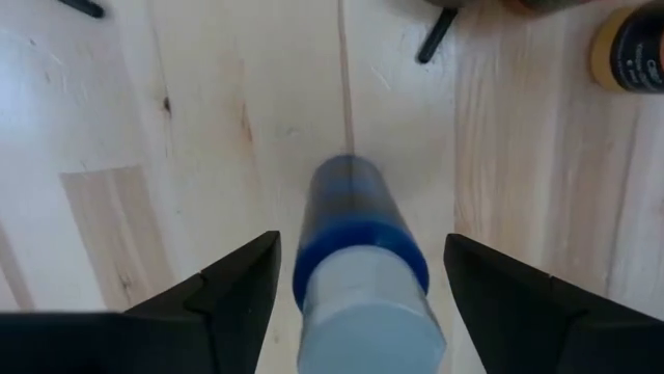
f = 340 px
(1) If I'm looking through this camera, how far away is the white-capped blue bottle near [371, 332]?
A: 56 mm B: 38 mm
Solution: A
